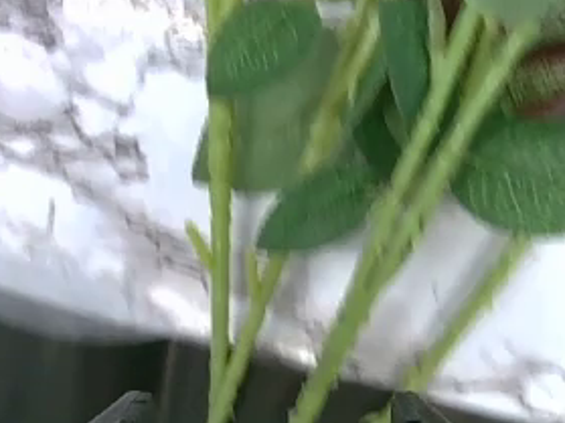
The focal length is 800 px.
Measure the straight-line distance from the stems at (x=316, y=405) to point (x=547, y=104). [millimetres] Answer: About 90 millimetres, straight-line.
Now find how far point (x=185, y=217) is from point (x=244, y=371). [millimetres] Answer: Around 45 millimetres.
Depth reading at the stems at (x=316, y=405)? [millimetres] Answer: It's 196 millimetres away.
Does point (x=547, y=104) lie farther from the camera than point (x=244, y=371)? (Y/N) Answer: N
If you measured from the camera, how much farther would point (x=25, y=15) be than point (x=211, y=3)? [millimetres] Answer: Just about 32 millimetres.
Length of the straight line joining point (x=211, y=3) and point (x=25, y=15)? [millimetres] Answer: About 62 millimetres, straight-line.
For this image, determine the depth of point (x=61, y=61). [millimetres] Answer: Approximately 221 millimetres.
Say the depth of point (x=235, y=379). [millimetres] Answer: 216 millimetres or so.
